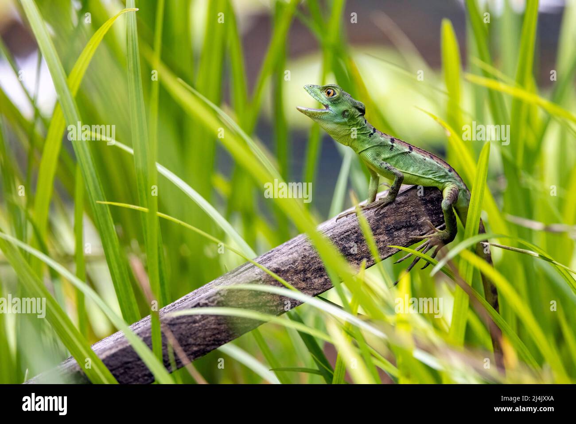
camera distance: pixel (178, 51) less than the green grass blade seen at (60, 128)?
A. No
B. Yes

A

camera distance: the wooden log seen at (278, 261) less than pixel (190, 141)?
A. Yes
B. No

A

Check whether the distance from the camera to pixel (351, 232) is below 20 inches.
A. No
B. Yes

B

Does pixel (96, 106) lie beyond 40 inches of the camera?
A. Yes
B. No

B

